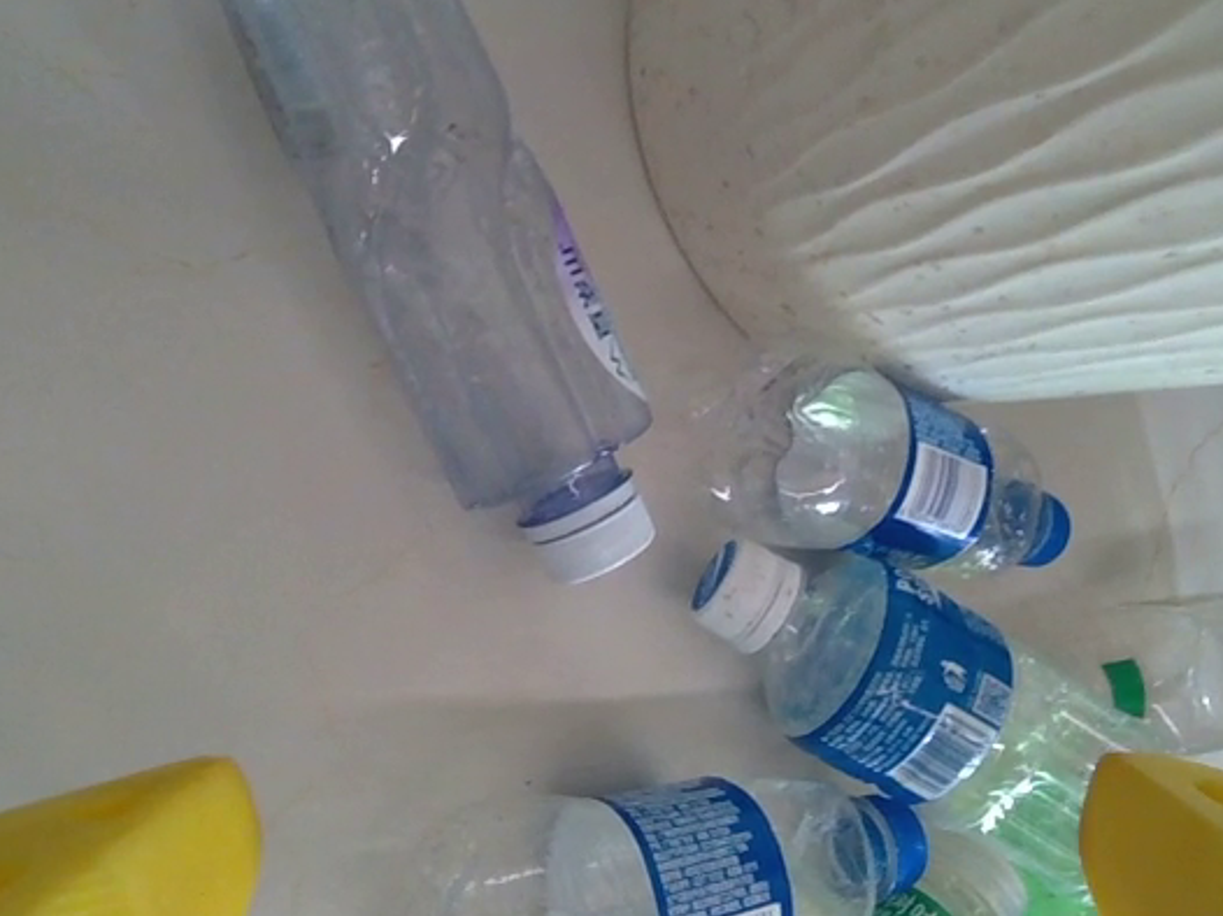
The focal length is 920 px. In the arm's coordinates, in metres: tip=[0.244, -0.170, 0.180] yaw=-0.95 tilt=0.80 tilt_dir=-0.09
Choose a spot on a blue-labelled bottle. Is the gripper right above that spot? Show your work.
Blue-labelled bottle: at (687, 896)
Going straight down, the gripper lands at: (308, 675)
Offset right in the picture ~ 0.077 m
Offset up in the picture ~ -0.052 m
Picture right, in the arm's axes = (cos(yaw), sin(yaw)) = (cos(-0.95), sin(-0.95)) = (0.582, -0.813)
Picture up, in the arm's axes = (-sin(yaw), cos(yaw)) = (0.813, 0.582)
Move = offset right * picture right + offset up * picture up = 0.077 * (0.582, -0.813) + (-0.052) * (0.813, 0.582) = (0.003, -0.093) m
Target = tip + move = (0.244, -0.170) + (0.003, -0.093) = (0.247, -0.263) m
Distance to move = sqrt(0.003**2 + (-0.093)**2) = 0.093 m
Lined up (within 0.02 m)? 0.093 >= 0.02, so no
